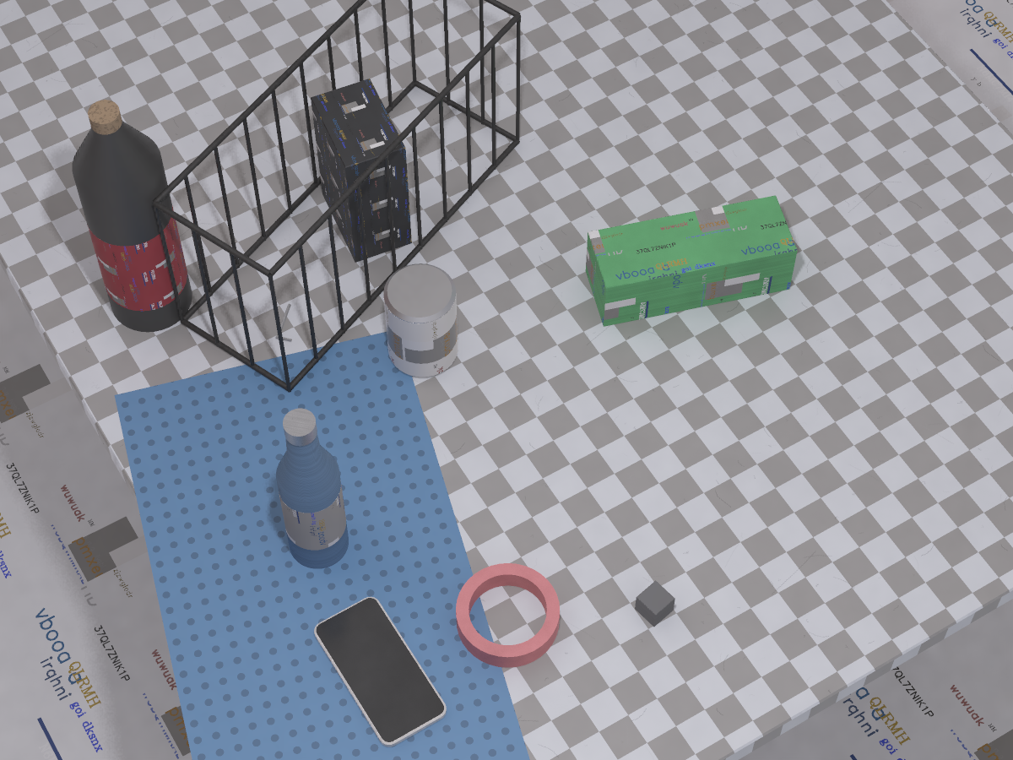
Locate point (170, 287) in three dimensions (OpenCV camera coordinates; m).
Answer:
(-0.352, -0.097, 2.134)

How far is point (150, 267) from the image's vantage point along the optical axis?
208.7cm

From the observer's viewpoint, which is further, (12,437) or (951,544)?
(12,437)

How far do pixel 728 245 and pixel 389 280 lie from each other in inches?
14.32

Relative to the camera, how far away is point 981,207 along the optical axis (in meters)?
2.270

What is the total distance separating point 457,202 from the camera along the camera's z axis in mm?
2263

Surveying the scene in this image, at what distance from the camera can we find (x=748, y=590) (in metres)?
2.014

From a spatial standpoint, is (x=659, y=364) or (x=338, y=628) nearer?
(x=338, y=628)

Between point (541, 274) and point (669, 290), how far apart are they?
0.496 feet

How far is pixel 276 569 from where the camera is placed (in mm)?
2026

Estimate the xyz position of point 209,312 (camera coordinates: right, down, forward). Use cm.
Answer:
(-30.8, -7.1, 211.3)

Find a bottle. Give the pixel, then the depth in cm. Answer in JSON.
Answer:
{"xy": [129, 221], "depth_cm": 201.6}

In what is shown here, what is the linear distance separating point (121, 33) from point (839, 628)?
1.099 m

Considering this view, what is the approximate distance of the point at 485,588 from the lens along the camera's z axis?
6.580ft

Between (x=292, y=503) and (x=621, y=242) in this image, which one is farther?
(x=621, y=242)

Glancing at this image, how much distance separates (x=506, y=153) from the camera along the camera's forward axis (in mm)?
2301

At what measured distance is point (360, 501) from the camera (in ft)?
6.783

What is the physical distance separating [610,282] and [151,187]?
483mm
